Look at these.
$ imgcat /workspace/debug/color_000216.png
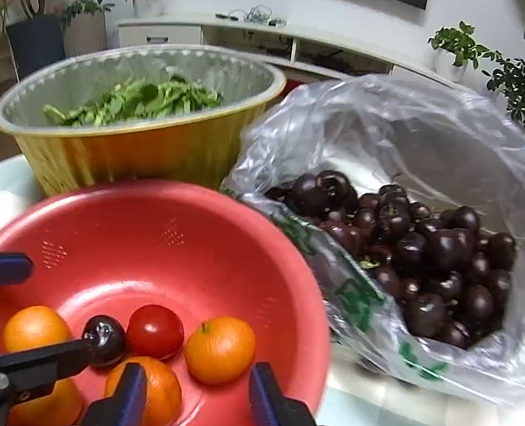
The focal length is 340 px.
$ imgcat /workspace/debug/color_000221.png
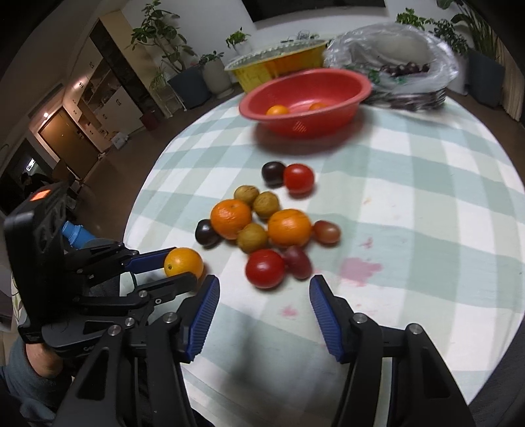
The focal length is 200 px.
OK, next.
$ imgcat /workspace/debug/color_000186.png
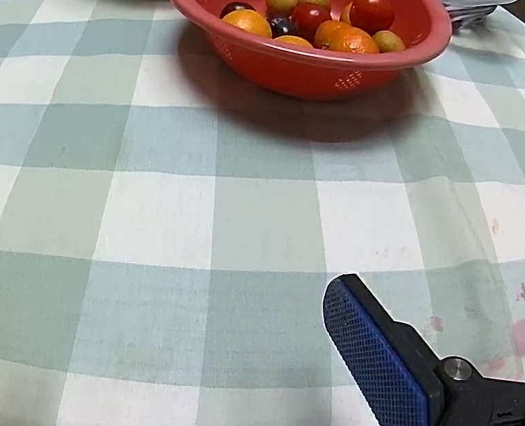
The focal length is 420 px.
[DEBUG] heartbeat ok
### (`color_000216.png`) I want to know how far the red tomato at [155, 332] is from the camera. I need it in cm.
16 cm.

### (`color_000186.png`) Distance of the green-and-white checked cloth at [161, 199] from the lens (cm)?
21 cm.

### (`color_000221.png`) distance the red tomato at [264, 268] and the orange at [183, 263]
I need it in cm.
7 cm.

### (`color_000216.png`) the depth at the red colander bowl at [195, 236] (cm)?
20 cm.

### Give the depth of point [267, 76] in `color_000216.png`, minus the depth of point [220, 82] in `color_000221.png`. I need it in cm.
-152 cm.

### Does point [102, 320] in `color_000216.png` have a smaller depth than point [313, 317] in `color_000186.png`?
Yes.

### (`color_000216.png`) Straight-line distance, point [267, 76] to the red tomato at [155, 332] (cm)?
24 cm.

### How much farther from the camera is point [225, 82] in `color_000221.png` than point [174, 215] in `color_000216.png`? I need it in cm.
162 cm.

